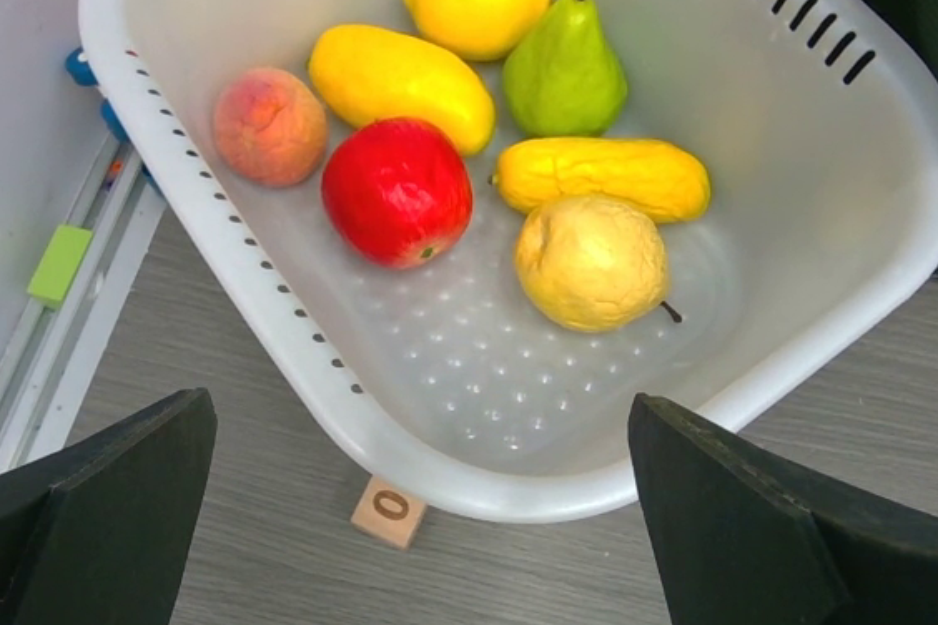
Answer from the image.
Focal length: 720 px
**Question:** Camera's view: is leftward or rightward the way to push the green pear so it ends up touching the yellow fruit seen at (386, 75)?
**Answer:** leftward

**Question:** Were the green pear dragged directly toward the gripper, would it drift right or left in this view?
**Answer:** left

